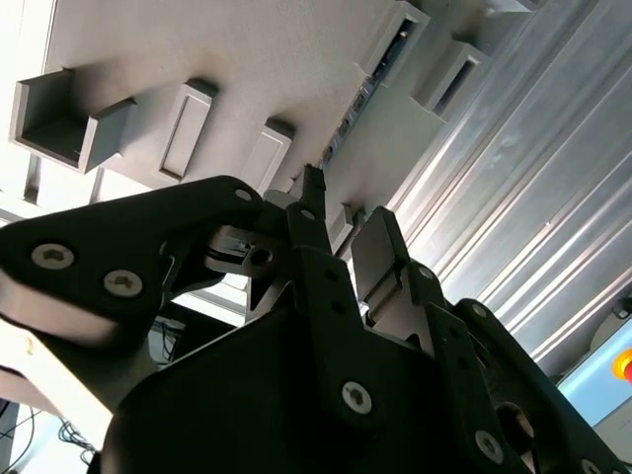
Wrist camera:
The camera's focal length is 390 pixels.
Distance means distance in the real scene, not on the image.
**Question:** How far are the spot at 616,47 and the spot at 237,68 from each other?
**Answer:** 203 mm.

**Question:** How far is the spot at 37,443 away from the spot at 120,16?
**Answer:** 2066 mm.

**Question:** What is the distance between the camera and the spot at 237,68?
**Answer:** 209 mm.

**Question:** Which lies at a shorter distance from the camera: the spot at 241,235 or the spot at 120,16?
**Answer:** The spot at 241,235.

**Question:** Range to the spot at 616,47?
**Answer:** 207 mm.

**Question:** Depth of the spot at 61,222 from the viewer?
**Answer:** 75 mm.

